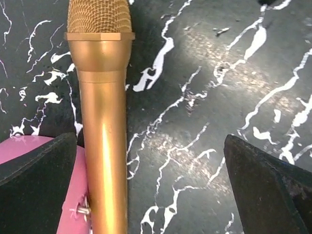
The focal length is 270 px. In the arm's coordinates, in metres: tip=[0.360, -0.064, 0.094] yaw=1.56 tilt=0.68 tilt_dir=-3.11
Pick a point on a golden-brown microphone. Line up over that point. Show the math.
Golden-brown microphone: at (103, 148)
Going straight down, the gripper lands at: (153, 111)
Offset right in the picture ≈ -0.038 m
Offset up in the picture ≈ -0.022 m
Picture right, in the arm's axes = (cos(yaw), sin(yaw)) = (cos(1.56), sin(1.56)) = (0.011, 1.000)
Picture up, in the arm's axes = (-sin(yaw), cos(yaw)) = (-1.000, 0.011)
Move = offset right · picture right + offset up · picture up = -0.038 · (0.011, 1.000) + (-0.022) · (-1.000, 0.011) = (0.022, -0.038) m
New position = tip + move = (0.360, -0.064) + (0.022, -0.038) = (0.382, -0.102) m
Length of the move = √(0.022² + (-0.038)²) = 0.044 m
Lined up before moving (within 0.02 m)? 0.044 ≥ 0.02, so no
